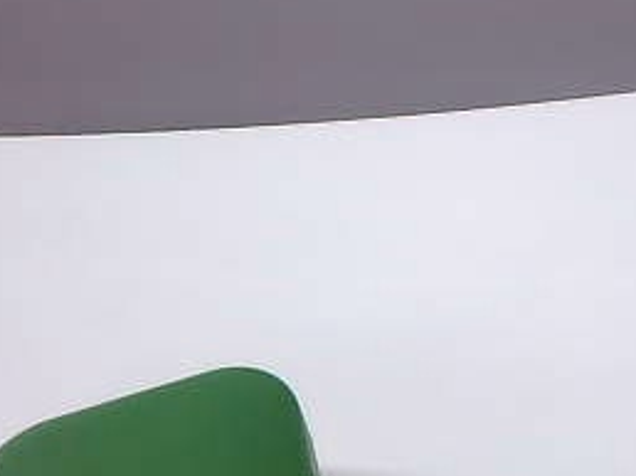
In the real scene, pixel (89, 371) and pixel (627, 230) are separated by 20 cm, point to point.
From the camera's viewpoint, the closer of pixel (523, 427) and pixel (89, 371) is pixel (523, 427).
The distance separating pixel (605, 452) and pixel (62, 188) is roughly 27 cm.
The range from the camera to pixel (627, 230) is 41 cm.
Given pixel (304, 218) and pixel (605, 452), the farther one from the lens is pixel (304, 218).
